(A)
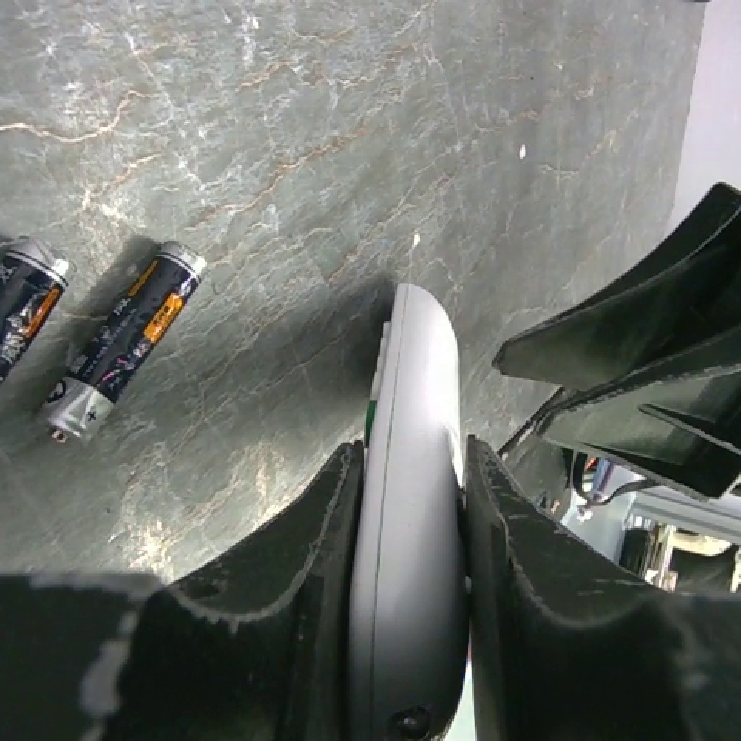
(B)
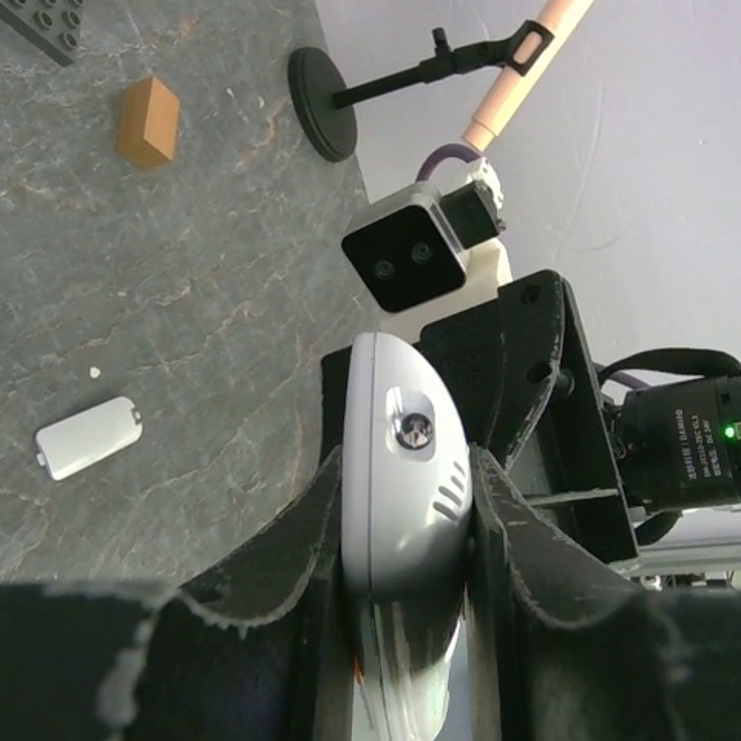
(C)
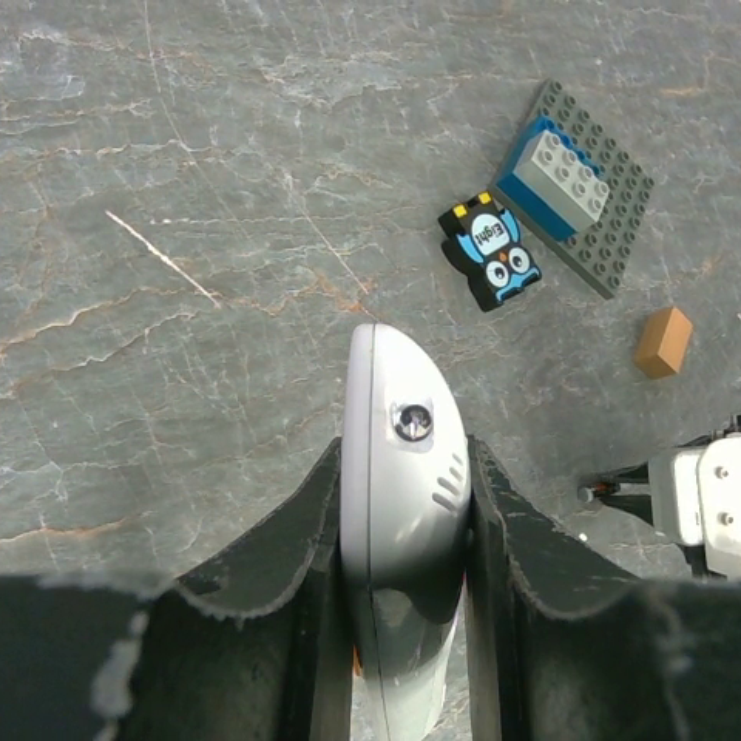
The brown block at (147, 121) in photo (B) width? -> Around 35 mm.
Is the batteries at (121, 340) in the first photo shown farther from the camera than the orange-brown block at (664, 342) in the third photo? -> Nope.
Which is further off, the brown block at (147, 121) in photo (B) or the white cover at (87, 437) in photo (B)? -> The brown block.
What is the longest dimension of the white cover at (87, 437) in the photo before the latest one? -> Around 63 mm.
